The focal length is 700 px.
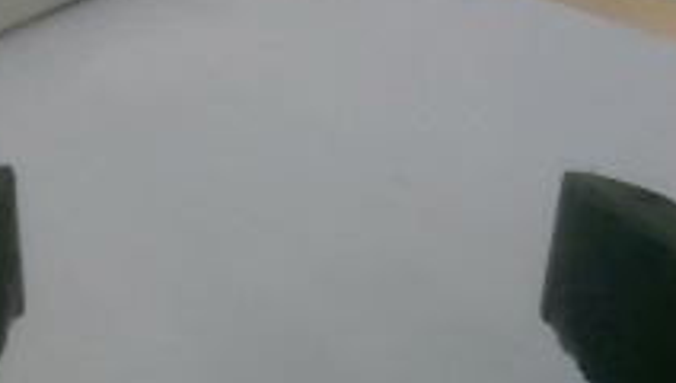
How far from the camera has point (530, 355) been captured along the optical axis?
24.1cm

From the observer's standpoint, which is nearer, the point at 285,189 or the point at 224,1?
the point at 285,189

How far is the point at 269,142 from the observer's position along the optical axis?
31.3 cm

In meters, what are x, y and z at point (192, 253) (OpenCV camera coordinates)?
(-0.056, 0.024, 0.263)

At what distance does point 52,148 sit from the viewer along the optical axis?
0.302m

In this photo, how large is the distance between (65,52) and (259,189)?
156 millimetres

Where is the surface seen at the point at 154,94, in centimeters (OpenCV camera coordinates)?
(-9.2, -4.9, 33.7)

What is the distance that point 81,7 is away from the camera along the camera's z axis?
39.4 cm

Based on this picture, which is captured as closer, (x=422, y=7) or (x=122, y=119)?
(x=122, y=119)

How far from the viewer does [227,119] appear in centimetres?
32.4

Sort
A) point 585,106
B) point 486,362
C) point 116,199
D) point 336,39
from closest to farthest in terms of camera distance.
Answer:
point 486,362, point 116,199, point 585,106, point 336,39

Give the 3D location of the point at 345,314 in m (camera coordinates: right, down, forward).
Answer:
(0.002, 0.042, 0.248)

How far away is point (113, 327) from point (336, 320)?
0.255ft

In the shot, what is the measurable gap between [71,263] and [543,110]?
223 millimetres

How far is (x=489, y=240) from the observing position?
0.276 m

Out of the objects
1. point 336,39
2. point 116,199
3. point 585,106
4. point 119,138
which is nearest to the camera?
point 116,199

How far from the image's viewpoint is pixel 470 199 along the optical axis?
29.1 centimetres

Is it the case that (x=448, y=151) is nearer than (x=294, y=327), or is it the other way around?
(x=294, y=327)

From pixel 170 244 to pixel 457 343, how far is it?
110mm

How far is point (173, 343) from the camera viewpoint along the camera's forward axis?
0.766 feet

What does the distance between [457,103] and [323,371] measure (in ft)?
0.530

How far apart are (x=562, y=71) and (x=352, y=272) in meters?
0.173

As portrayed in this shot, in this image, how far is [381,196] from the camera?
29.1 cm
